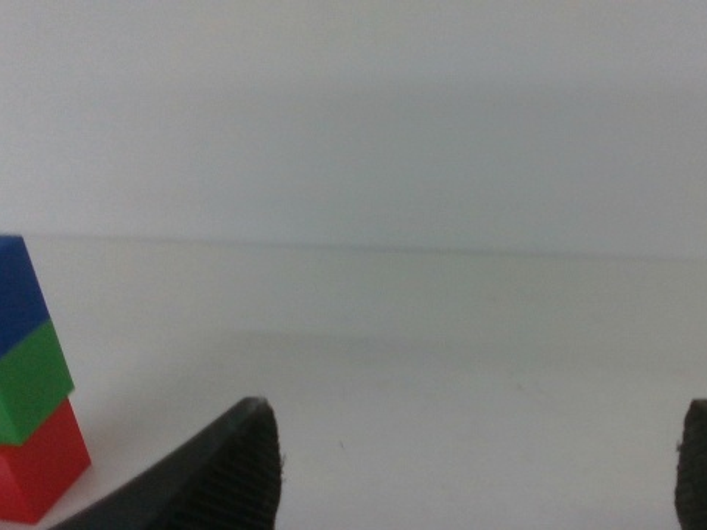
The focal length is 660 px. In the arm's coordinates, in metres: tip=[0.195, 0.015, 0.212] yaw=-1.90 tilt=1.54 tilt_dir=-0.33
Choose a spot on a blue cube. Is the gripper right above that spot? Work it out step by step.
Blue cube: at (12, 314)
Spot straight below the gripper: below the image
Gap right in the image ≈ -0.238 m
Gap up in the image ≈ 0.215 m
Image right, in the arm's axes = (cos(yaw), sin(yaw)) = (cos(-1.90), sin(-1.90)) = (-0.323, -0.946)
Image up, in the arm's axes = (-sin(yaw), cos(yaw)) = (0.946, -0.323)
Move = gap right × image right + gap up × image up = -0.238 × (-0.323, -0.946) + 0.215 × (0.946, -0.323) = (0.280, 0.156) m
Goal = tip + move = (0.195, 0.015) + (0.280, 0.156) = (0.475, 0.171) m
Length of the move = √(0.280² + 0.156²) = 0.321 m
Lined up (within 0.02 m)? 0.321 ≥ 0.02, so no
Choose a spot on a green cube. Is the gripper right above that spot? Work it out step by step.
Green cube: at (25, 384)
Spot straight below the gripper: below the image
Gap right in the image ≈ -0.238 m
Gap up in the image ≈ 0.209 m
Image right, in the arm's axes = (cos(yaw), sin(yaw)) = (cos(-1.90), sin(-1.90)) = (-0.323, -0.946)
Image up, in the arm's axes = (-sin(yaw), cos(yaw)) = (0.946, -0.323)
Move = gap right × image right + gap up × image up = -0.238 × (-0.323, -0.946) + 0.209 × (0.946, -0.323) = (0.275, 0.158) m
Goal = tip + move = (0.195, 0.015) + (0.275, 0.158) = (0.470, 0.173) m
Length of the move = √(0.275² + 0.158²) = 0.317 m
Lined up (within 0.02 m)? 0.317 ≥ 0.02, so no
